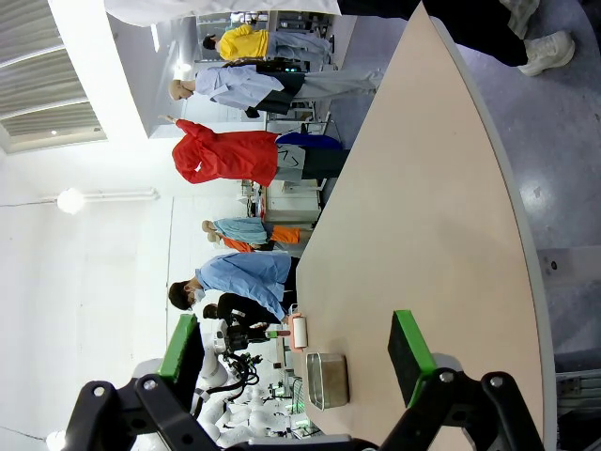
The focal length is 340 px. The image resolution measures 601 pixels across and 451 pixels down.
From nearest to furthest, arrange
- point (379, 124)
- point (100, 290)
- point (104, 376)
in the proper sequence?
point (379, 124) < point (104, 376) < point (100, 290)

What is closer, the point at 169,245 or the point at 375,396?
the point at 375,396

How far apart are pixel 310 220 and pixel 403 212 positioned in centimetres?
412.4

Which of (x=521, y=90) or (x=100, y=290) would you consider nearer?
(x=521, y=90)

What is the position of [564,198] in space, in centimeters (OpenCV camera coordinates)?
(84.8, -10.4, 86.8)

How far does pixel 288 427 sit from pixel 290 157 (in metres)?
1.895

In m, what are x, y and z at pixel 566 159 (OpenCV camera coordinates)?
(0.852, -0.231, 0.847)

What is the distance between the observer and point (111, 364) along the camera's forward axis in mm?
3835

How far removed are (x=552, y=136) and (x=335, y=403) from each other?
105.8 cm

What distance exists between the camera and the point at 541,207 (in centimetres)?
97.9

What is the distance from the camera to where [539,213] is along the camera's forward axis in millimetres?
987

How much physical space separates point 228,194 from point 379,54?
3.333m

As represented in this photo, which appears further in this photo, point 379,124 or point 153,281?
point 153,281

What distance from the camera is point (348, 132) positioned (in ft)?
10.309

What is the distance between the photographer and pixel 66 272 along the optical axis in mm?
4176

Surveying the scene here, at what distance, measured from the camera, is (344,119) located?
10.909 ft

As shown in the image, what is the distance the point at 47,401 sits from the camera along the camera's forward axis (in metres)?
3.366

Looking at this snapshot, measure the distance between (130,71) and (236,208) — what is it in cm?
250.6

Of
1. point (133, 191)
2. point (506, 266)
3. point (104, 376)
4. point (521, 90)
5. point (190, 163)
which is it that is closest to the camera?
point (506, 266)

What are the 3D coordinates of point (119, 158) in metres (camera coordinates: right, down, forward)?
(-2.560, -1.017, 4.232)

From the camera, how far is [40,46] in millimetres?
2848

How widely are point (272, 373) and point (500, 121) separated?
422.7 centimetres

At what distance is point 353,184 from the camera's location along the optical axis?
61.4cm
